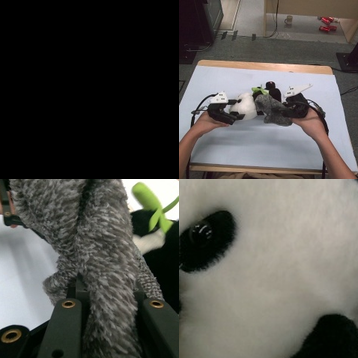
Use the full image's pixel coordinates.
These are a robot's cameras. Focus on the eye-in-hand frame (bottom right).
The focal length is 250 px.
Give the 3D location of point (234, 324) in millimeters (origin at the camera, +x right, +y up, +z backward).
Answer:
(-14, -23, -106)

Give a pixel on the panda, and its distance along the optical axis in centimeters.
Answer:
[267,255], 10.5 centimeters

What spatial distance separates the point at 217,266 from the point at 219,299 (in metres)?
0.015

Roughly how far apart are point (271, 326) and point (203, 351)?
3.2 cm

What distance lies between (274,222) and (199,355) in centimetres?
6.5

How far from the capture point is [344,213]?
0.348ft

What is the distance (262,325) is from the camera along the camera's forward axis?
104mm

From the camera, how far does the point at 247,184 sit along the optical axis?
0.356ft

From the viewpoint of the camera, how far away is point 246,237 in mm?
108

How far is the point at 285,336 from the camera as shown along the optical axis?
4.10 inches

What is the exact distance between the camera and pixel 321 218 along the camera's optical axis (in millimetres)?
105

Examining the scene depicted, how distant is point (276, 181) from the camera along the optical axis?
107 mm

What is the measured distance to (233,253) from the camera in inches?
4.30

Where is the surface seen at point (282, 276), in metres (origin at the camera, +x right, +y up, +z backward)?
(0.006, -0.003, -0.104)

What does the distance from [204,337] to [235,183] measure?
0.068 m
